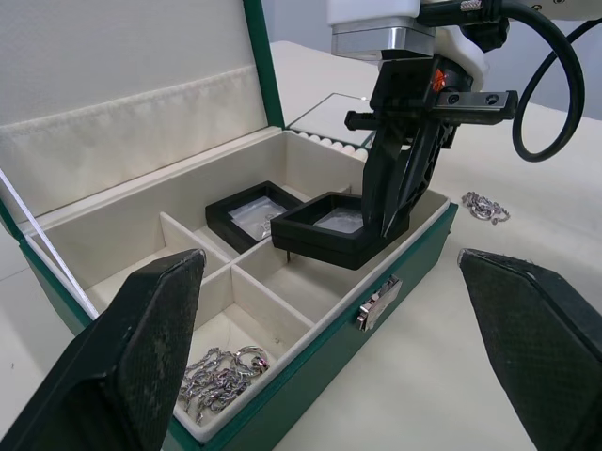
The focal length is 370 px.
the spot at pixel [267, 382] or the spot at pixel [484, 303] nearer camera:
spot at pixel [484, 303]
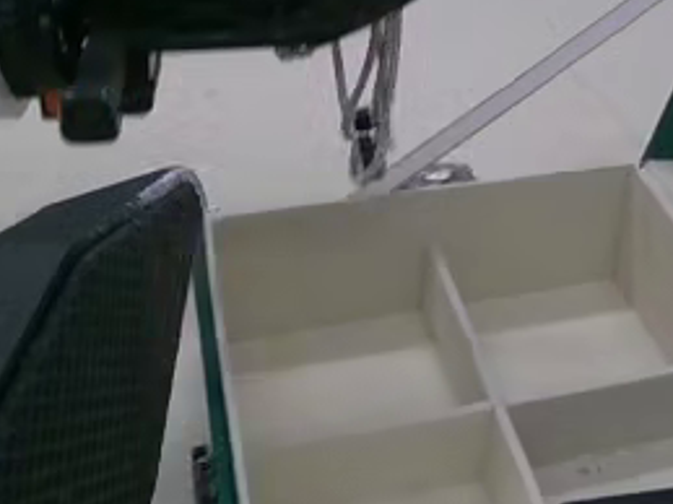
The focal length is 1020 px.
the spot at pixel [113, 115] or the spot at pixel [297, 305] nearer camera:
spot at pixel [113, 115]
